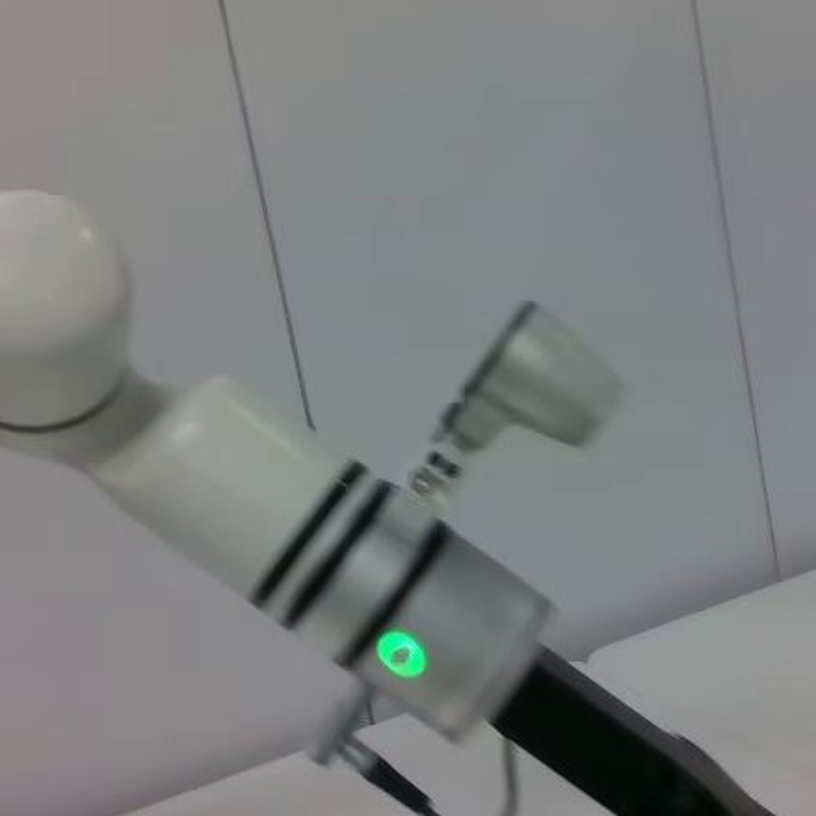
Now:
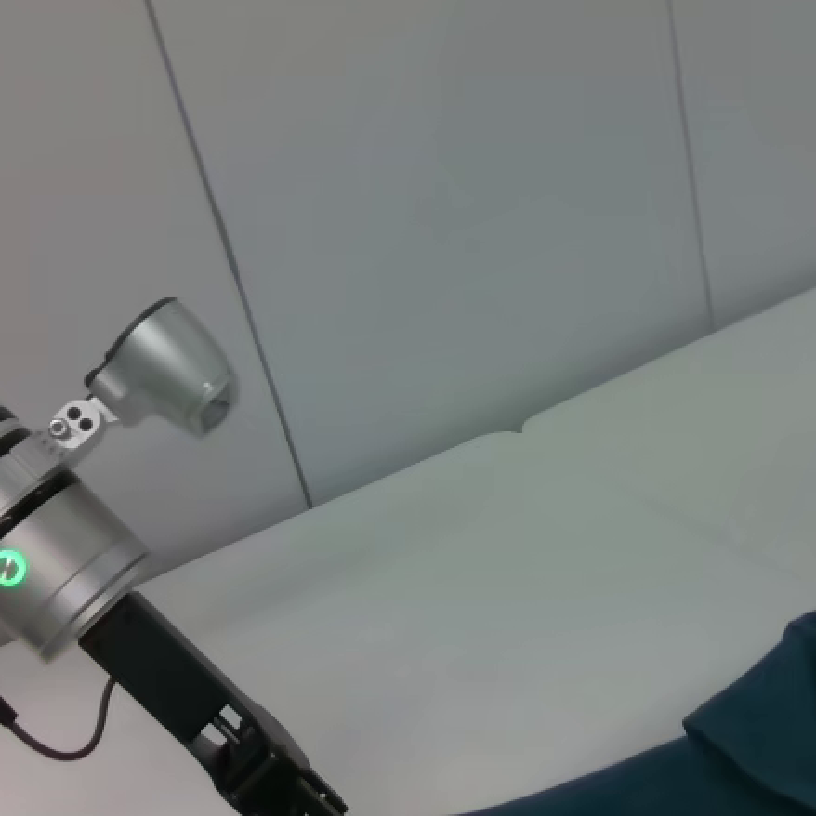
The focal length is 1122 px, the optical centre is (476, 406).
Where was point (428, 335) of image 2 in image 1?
[498, 558]
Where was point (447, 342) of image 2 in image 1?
[516, 567]
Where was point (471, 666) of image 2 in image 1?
out of view
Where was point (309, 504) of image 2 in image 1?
[369, 722]
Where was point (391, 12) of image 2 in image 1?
[484, 261]
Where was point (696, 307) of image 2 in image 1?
[761, 556]
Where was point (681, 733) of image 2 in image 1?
out of view
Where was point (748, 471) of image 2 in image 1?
out of view
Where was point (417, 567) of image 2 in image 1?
[476, 781]
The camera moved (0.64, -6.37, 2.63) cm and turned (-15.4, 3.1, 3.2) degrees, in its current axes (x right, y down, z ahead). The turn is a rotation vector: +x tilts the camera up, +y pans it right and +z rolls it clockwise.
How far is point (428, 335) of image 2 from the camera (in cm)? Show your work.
Match in image 1: (498, 558)
Lens distortion: small
Corrected for the turn = (498, 558) rotated by (15.4, -3.1, -3.2) degrees = (437, 255)
Disparity in y = 255 - 335 = -80 px
Pixels from centre = 255 - 406 = -151 px
Depth = (focal length * move down - pixels from centre * move ahead) / disparity = (1122 * (-6.37) - (-151) * 2.63) / (-80) = (-7147.14 - (-397.13)) / (-80) = -6750.01 / (-80) = 84.4 cm
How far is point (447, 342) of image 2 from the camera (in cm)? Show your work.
Match in image 1: (516, 567)
Lens distortion: small
Corrected for the turn = (516, 567) rotated by (15.4, -3.1, -3.2) degrees = (455, 263)
Disparity in y = 263 - 342 = -79 px
Pixels from centre = 263 - 406 = -143 px
Depth = (focal length * move down - pixels from centre * move ahead) / disparity = (1122 * (-6.37) - (-143) * 2.63) / (-79) = (-7147.14 - (-376.09)) / (-79) = -6771.05 / (-79) = 85.7 cm
